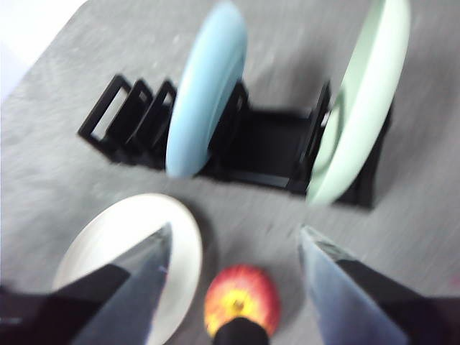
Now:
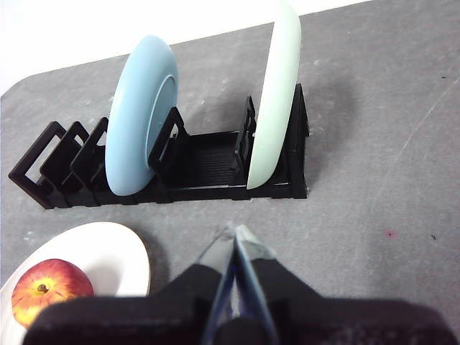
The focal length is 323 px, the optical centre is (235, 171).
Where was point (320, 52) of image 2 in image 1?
[426, 9]
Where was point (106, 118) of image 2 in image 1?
[168, 81]
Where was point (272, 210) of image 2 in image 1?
[330, 217]
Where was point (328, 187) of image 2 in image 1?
[399, 205]
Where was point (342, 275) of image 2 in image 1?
hidden
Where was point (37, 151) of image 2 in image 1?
[102, 108]
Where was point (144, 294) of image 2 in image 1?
[195, 282]
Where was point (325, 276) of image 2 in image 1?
hidden
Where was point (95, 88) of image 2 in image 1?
[160, 22]
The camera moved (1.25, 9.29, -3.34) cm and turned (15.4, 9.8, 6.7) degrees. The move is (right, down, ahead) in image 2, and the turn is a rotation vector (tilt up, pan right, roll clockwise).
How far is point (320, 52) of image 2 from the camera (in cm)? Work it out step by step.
In image 1: (426, 9)
Lens distortion: small
Corrected for the turn = (426, 9) rotated by (-15.4, -9.8, -6.7) degrees = (332, 100)
Shift in y = 100 − 52 = 48 px
Pixels from centre = 100 − 171 = -71 px
Depth = (focal length × move down − pixels from centre × move ahead) ÷ shift = (323 × 9.29 − (-71) × (-3.34)) ÷ 48 = (3000.67 − 237.14) ÷ 48 = 2763.53 ÷ 48 = 57.6 cm
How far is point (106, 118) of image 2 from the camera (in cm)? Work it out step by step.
In image 1: (168, 81)
Lens distortion: small
Corrected for the turn = (168, 81) rotated by (-15.4, -9.8, -6.7) degrees = (106, 179)
Shift in y = 179 − 118 = 61 px
Pixels from centre = 179 − 171 = 8 px
Depth = (focal length × move down − pixels from centre × move ahead) ÷ shift = (323 × 9.29 − 8 × (-3.34)) ÷ 61 = (3000.67 − (-26.72)) ÷ 61 = 3027.39 ÷ 61 = 49.6 cm
